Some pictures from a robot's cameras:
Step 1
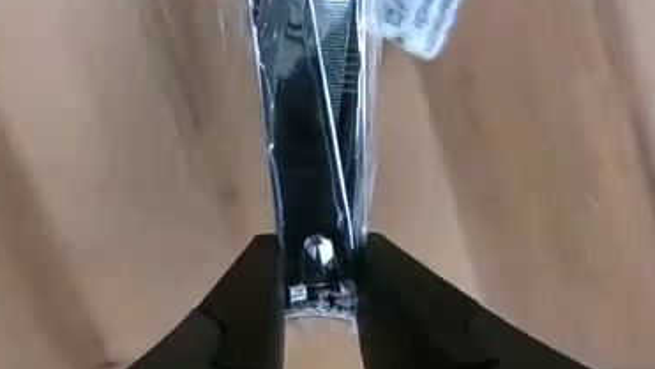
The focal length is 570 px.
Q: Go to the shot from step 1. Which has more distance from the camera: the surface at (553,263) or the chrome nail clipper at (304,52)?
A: the surface at (553,263)
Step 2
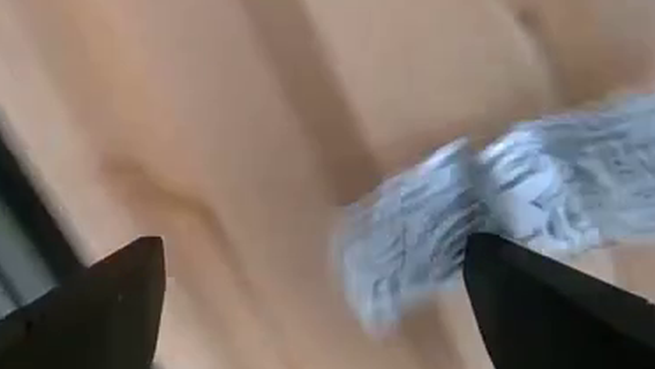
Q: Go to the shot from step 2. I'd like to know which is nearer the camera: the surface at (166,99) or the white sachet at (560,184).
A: the white sachet at (560,184)
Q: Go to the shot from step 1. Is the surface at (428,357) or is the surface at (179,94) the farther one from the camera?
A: the surface at (179,94)
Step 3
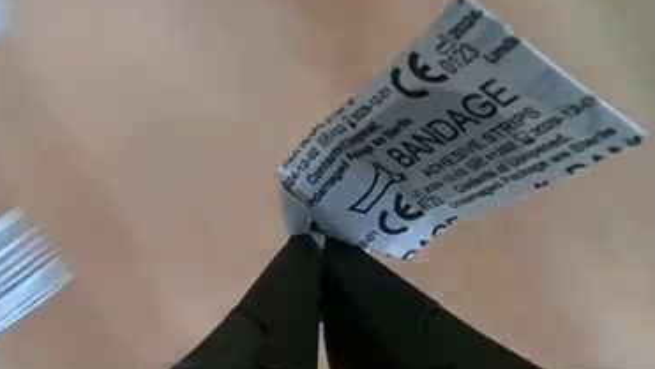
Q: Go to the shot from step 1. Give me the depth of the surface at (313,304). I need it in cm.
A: about 10.0 cm
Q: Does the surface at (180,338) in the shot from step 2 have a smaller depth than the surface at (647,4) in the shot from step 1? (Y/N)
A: N
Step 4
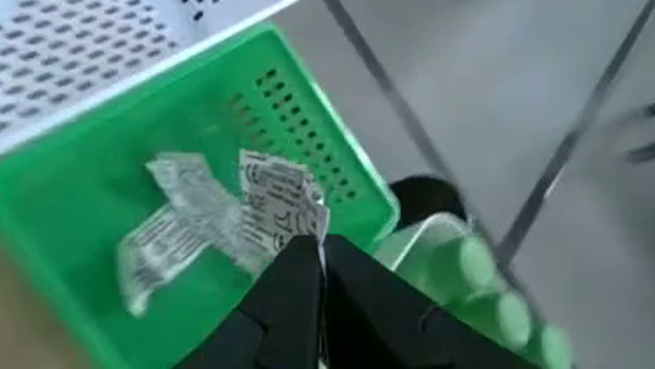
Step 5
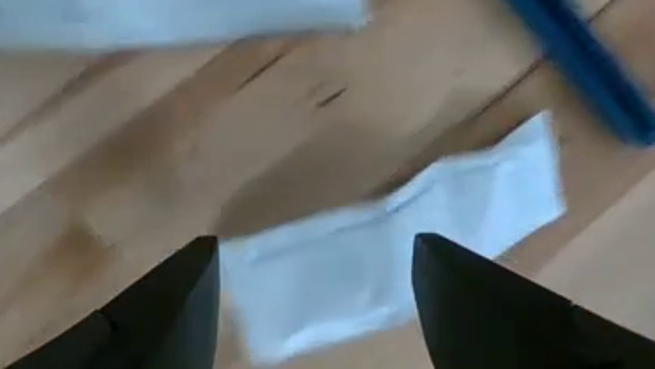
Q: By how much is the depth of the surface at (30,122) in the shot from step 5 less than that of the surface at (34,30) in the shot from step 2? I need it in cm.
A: 2.6 cm
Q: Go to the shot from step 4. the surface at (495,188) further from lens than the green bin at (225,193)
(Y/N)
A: Y
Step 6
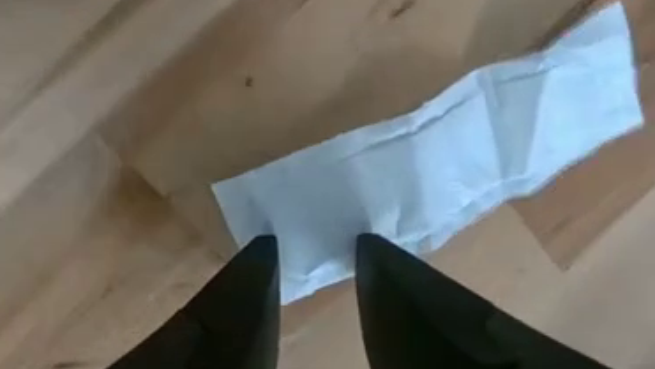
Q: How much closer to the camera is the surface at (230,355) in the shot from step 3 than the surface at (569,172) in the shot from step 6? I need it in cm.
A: 6.2 cm
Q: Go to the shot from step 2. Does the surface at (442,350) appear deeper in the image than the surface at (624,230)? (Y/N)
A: Y
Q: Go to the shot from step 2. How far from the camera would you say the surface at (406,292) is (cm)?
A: about 11.2 cm
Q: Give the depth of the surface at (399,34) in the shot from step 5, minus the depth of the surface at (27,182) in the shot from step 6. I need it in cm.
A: 2.9 cm
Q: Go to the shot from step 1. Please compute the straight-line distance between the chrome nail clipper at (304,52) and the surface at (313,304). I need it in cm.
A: about 4.3 cm
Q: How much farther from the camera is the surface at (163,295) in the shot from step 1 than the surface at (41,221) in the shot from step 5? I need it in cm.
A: 2.8 cm
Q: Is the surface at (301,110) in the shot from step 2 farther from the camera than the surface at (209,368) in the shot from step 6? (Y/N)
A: Y
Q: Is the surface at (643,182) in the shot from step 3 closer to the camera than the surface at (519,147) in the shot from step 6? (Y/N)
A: N
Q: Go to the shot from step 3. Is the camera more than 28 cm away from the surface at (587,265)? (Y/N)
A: N
